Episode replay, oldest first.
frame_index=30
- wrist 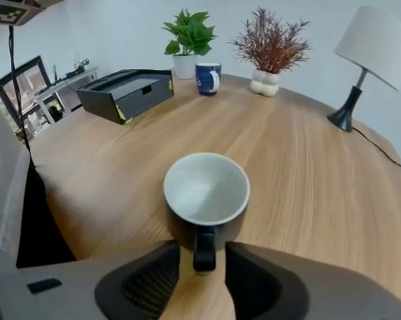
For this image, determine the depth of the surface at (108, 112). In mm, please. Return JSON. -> {"value_mm": 310}
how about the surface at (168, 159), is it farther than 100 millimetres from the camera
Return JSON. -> {"value": true}
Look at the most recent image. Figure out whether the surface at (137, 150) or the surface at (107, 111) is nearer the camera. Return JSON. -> {"value": "surface at (137, 150)"}
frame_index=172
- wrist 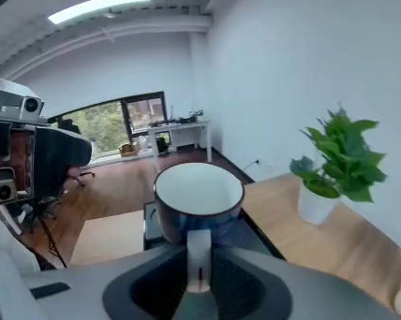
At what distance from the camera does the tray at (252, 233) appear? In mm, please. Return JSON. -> {"value_mm": 225}
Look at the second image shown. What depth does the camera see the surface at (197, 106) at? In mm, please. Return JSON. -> {"value_mm": 2944}
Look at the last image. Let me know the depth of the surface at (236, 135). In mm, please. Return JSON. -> {"value_mm": 1956}
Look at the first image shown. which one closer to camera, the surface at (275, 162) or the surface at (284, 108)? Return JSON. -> {"value": "surface at (275, 162)"}
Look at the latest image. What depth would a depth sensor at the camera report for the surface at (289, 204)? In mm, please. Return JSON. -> {"value_mm": 362}
